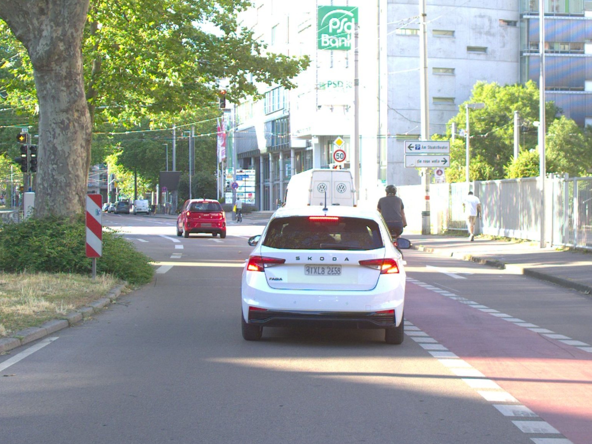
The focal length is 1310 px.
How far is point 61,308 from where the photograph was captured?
52.9ft

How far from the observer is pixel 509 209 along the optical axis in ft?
146

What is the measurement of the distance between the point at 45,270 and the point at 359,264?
991 cm

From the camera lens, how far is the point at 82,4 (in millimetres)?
23333

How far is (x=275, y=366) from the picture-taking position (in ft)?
38.9

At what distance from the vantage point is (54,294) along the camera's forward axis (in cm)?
1767

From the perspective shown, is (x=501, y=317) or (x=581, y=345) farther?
(x=501, y=317)

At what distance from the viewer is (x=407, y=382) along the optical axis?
11.0 meters

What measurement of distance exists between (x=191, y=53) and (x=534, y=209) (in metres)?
15.1

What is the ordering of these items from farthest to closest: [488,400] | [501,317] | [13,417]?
[501,317], [488,400], [13,417]

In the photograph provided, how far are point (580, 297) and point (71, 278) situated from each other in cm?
831

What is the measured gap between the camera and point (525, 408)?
31.8ft

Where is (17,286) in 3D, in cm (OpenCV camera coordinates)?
(-402, 93, 1883)

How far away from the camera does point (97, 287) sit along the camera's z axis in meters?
19.2

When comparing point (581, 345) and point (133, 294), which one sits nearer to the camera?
point (581, 345)

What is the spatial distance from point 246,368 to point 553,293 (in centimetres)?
1208

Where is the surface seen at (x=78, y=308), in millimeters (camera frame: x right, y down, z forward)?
(-2647, 1042, 15932)

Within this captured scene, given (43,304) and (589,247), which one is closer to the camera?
(43,304)

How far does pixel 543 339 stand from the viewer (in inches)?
589

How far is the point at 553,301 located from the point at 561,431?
12.3m

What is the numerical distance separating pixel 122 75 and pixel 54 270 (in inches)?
413

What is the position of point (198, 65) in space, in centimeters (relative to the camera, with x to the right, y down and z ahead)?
(-213, -340, 2868)

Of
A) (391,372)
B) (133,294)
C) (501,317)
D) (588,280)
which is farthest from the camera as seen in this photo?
(588,280)
